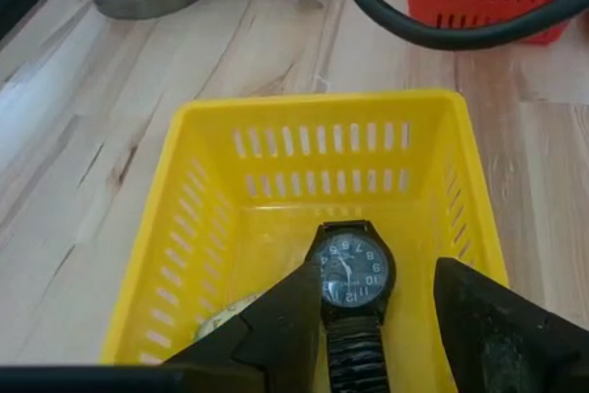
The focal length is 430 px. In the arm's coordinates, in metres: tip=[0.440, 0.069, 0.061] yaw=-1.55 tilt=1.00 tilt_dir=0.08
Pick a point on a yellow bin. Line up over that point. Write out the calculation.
Yellow bin: at (316, 123)
Going straight down, the gripper lands at: (384, 342)
Error right in the picture ≈ -0.023 m
Error up in the picture ≈ 0.081 m
Picture right, in the arm's axes = (cos(yaw), sin(yaw)) = (cos(-1.55), sin(-1.55)) = (0.021, -1.000)
Picture up, in the arm's axes = (-sin(yaw), cos(yaw)) = (1.000, 0.021)
Move = error right * picture right + error up * picture up = -0.023 * (0.021, -1.000) + 0.081 * (1.000, 0.021) = (0.081, 0.025) m
Target = tip + move = (0.440, 0.069) + (0.081, 0.025) = (0.521, 0.094) m
Length of the move = sqrt(0.081^2 + 0.025^2) = 0.085 m
Lined up to begin with (within 0.02 m)? 0.085 >= 0.02, so no
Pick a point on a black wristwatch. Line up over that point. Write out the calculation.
Black wristwatch: at (354, 312)
Going straight down, the gripper lands at: (384, 342)
Error right in the picture ≈ -0.011 m
Error up in the picture ≈ 0.013 m
Picture right, in the arm's axes = (cos(yaw), sin(yaw)) = (cos(-1.55), sin(-1.55)) = (0.021, -1.000)
Picture up, in the arm's axes = (-sin(yaw), cos(yaw)) = (1.000, 0.021)
Move = error right * picture right + error up * picture up = -0.011 * (0.021, -1.000) + 0.013 * (1.000, 0.021) = (0.013, 0.011) m
Target = tip + move = (0.440, 0.069) + (0.013, 0.011) = (0.453, 0.080) m
Length of the move = sqrt(0.013^2 + 0.011^2) = 0.017 m
Lined up to begin with (within 0.02 m)? 0.017 < 0.02, so yes
